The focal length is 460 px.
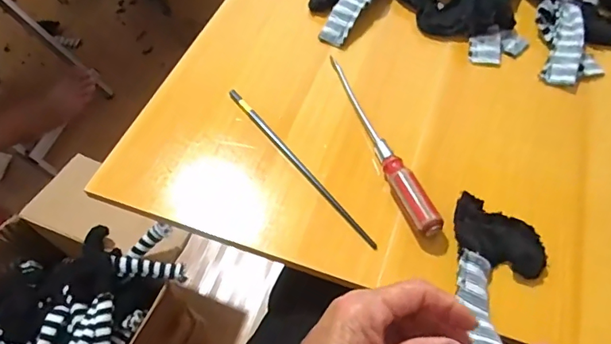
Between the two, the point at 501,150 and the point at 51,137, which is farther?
the point at 51,137

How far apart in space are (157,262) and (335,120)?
34.9 cm

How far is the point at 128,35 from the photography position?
148.9cm

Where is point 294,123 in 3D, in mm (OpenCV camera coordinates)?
(-12, -53, 498)

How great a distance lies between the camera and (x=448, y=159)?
0.457m

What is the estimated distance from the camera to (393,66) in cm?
54.6

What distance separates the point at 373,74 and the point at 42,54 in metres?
1.303

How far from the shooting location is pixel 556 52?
1.703 feet

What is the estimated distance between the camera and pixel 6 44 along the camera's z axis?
1.379m

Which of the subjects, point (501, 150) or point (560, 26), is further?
point (560, 26)

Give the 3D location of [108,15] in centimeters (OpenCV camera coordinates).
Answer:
(-64.2, -50.8, 149.5)

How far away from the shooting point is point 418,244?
40.5 centimetres

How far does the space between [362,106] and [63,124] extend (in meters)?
0.868

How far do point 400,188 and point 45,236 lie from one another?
0.624 metres

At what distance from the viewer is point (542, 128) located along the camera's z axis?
47.3 centimetres

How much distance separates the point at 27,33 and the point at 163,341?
116.6 centimetres

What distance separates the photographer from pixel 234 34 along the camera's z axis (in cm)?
57.7

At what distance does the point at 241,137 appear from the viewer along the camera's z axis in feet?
1.587

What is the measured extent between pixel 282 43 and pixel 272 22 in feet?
0.138

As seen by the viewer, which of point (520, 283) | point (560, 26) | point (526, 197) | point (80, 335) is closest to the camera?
point (520, 283)

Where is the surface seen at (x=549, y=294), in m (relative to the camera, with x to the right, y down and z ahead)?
(0.201, 0.101, 0.379)

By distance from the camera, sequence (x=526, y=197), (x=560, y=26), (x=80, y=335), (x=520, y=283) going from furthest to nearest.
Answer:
1. (x=80, y=335)
2. (x=560, y=26)
3. (x=526, y=197)
4. (x=520, y=283)

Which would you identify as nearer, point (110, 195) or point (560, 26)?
point (110, 195)
